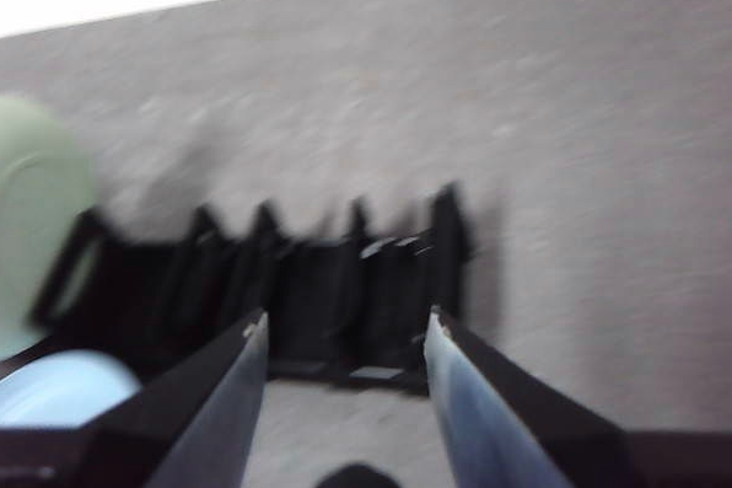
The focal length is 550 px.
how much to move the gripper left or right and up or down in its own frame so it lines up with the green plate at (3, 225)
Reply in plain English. The alignment correction needed for the green plate at (3, 225) in the gripper's frame is 0.249 m to the left and 0.079 m down.
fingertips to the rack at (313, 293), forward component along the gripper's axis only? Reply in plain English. The forward distance from the fingertips along the gripper's pointing direction to the rack at (313, 293) is 0.255 m.
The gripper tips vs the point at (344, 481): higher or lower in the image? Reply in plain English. The gripper tips are higher in the image.
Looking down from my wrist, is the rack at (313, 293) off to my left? yes
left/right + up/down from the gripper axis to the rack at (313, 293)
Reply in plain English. Aligning the claw with the rack at (313, 293) in the gripper frame takes 0.026 m to the left and 0.134 m down.
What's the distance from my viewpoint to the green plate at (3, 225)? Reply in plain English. From the lens, the green plate at (3, 225) is about 0.402 m away.
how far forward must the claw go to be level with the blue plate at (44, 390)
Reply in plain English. In the pointing direction, the distance still to close between the jaws and the blue plate at (44, 390) is 0.247 m.
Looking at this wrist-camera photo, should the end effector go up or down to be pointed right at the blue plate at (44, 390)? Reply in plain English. To face the blue plate at (44, 390) head-on, the arm should shift in its camera frame down.
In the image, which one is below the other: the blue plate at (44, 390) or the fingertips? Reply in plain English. In the image, the blue plate at (44, 390) is below the fingertips.
